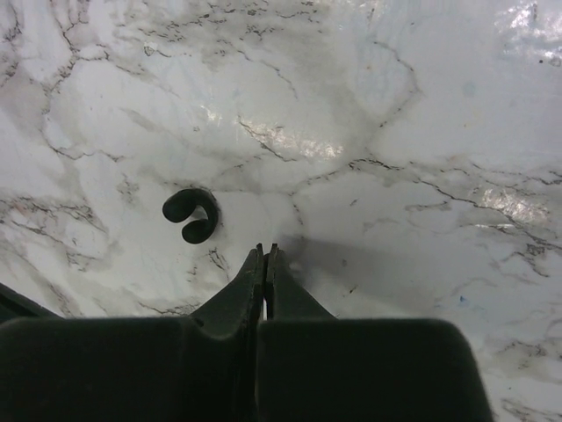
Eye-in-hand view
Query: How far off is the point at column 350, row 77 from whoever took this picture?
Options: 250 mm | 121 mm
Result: 121 mm
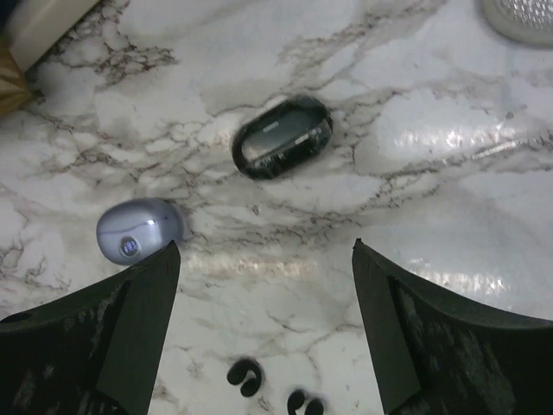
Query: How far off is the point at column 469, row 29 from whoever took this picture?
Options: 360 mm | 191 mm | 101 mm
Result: 191 mm
